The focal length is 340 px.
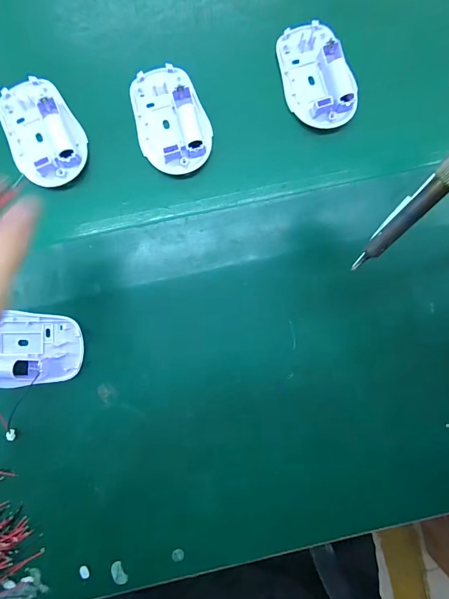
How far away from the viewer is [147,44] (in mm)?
298

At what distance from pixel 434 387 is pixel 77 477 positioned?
0.322 metres

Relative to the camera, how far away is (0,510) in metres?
0.281

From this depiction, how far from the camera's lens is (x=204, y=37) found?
0.303 metres

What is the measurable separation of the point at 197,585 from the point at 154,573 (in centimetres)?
6.5

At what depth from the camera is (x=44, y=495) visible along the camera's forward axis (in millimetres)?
282

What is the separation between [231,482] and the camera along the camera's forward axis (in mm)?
285

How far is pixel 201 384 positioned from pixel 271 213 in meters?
0.160

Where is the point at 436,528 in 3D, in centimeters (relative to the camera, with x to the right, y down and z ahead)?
(56.8, 61.4, 90.1)

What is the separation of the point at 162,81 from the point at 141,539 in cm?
39.5

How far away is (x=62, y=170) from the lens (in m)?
0.287

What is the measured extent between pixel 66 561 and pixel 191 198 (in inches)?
13.00

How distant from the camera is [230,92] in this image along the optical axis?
306 mm

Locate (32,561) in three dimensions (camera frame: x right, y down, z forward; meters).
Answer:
(-0.163, 0.222, 0.284)

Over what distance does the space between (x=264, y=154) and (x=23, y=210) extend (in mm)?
205

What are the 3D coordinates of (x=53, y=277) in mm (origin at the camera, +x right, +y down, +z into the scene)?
(-143, -19, 282)

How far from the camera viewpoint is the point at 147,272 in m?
0.289

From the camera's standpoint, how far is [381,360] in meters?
0.303
